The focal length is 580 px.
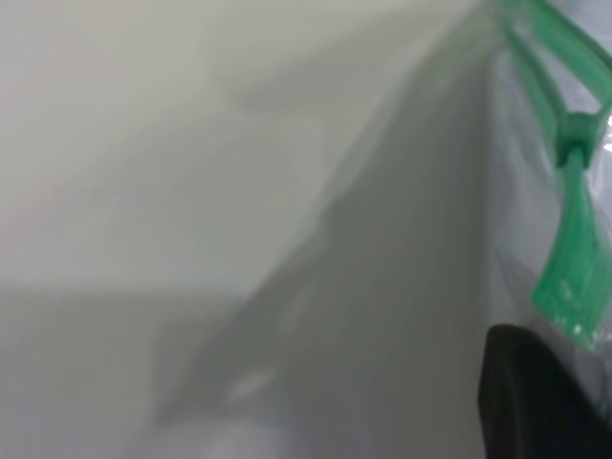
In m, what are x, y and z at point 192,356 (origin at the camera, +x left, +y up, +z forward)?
(0.033, -0.033, 0.160)

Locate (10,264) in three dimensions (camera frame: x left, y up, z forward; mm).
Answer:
(75, -7, 147)

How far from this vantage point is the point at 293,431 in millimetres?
164

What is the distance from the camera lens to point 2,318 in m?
0.144

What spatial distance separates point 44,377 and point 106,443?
0.023 meters

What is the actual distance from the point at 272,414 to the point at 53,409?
0.056 m

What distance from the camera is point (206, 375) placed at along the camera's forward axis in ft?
0.531

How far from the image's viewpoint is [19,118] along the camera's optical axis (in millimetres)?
154

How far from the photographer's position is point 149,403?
0.509ft

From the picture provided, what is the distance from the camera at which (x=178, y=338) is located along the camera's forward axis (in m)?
0.161

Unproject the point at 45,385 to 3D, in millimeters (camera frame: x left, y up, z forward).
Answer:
(66, -37, 146)

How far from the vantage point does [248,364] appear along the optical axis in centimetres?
16.6

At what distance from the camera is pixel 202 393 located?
16.0cm

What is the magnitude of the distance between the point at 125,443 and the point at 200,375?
0.081ft

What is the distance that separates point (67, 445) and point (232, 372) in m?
0.044

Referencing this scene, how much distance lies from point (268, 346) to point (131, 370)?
0.122ft

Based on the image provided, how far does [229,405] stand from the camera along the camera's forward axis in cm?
16.2
